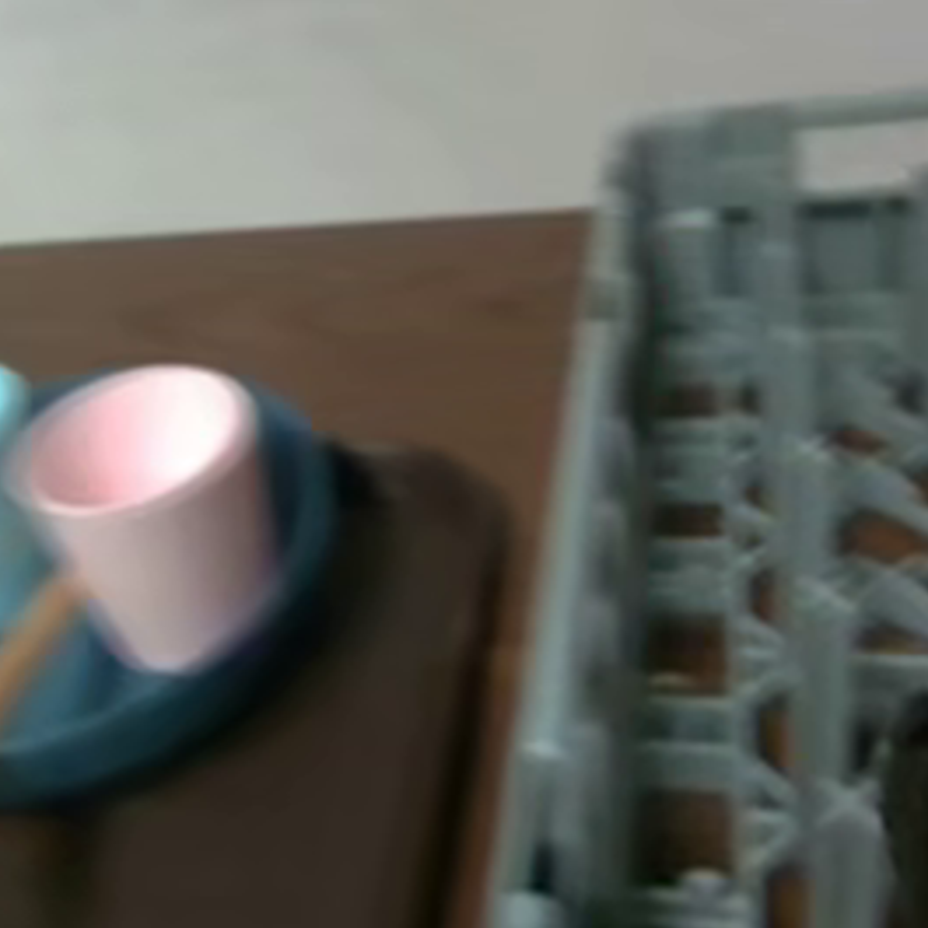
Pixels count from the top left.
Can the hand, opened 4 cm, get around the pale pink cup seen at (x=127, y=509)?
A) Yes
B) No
B) No
